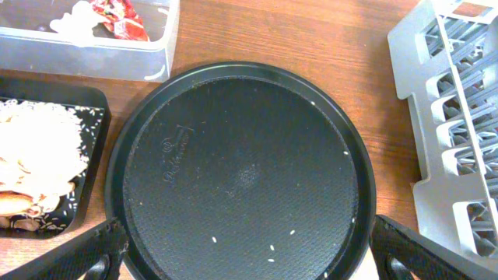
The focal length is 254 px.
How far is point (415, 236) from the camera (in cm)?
7.4
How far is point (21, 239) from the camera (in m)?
0.263
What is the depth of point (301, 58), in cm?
44.7
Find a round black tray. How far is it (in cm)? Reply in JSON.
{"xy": [242, 171], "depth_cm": 35.4}
